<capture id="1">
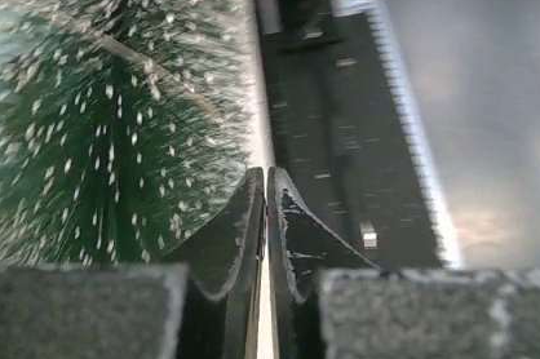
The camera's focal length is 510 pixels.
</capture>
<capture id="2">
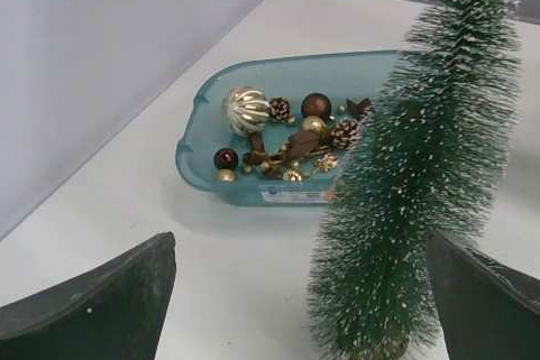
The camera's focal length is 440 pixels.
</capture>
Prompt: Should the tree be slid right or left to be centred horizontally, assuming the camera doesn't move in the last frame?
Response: left

